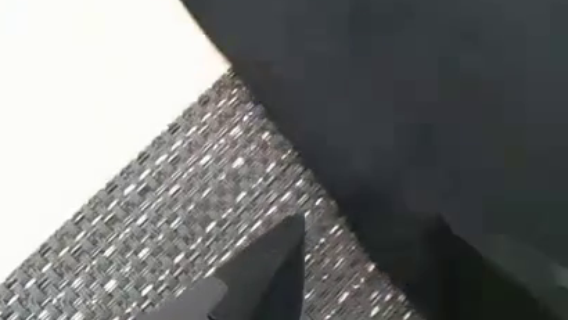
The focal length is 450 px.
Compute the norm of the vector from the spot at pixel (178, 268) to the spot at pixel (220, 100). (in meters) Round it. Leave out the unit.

0.04

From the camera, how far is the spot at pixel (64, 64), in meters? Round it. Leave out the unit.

0.12

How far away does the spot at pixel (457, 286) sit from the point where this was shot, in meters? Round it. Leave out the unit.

0.09

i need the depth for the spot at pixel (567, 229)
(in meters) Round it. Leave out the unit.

0.11

